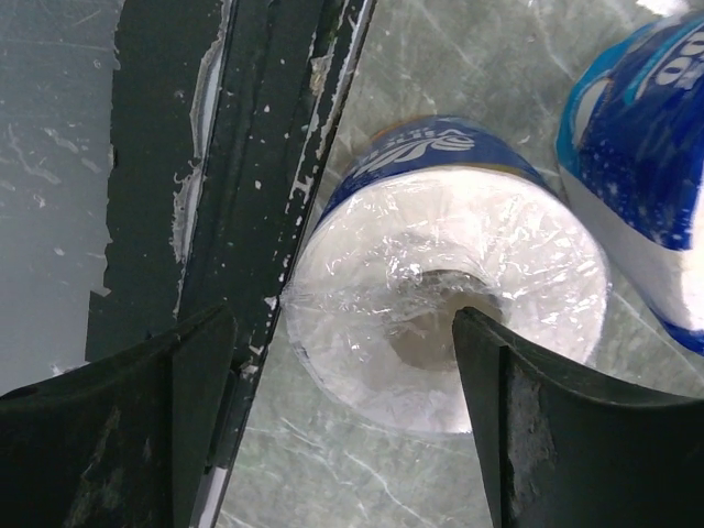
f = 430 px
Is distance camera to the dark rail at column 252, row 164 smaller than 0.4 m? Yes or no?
yes

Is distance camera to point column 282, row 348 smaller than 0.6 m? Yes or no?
yes

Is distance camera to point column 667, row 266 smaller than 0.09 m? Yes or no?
no

